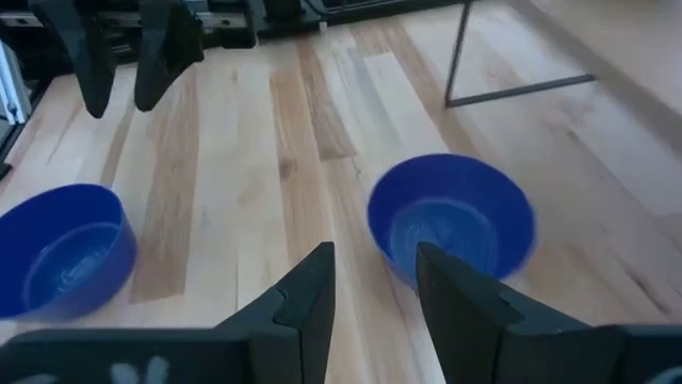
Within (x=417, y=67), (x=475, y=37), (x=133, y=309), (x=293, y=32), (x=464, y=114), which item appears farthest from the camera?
(x=293, y=32)

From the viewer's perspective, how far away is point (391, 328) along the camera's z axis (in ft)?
0.798

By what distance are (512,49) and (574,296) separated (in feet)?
1.108

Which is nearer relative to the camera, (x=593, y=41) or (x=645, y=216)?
(x=593, y=41)

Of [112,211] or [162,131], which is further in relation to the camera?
[162,131]

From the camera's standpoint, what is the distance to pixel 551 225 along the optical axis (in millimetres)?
285

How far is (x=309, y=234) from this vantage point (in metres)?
0.298

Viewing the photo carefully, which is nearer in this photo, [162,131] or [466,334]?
[466,334]

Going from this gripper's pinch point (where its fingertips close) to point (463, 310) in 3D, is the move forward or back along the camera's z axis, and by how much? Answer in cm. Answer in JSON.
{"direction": "back", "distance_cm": 3.6}

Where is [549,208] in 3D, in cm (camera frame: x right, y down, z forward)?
(17.7, 1.3, 29.5)

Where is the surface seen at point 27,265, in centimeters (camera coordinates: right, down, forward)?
(-26.9, 6.1, 29.1)

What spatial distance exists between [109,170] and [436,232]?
34.4cm

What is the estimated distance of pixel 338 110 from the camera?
40.2cm

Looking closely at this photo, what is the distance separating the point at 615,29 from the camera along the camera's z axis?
19.9cm

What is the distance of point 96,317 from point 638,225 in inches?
17.20

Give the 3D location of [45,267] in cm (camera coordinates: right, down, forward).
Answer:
(-25.8, 6.4, 29.7)

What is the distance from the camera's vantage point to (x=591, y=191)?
11.91 inches

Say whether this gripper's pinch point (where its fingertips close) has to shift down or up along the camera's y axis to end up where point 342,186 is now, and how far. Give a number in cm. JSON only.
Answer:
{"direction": "up", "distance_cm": 2.5}

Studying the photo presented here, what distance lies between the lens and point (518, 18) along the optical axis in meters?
0.501

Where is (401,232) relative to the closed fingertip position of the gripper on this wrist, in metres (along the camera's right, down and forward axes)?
(0.038, 0.014, 0.181)

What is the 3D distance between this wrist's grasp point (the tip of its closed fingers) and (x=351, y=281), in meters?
0.167

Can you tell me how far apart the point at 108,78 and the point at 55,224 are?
0.161 meters

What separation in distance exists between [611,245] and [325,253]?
0.277 metres

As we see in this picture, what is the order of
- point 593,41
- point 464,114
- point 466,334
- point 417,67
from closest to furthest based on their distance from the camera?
point 466,334
point 593,41
point 464,114
point 417,67

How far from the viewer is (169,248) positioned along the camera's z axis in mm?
301

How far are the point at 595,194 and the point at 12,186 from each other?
577 mm

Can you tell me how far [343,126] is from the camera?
0.384 m
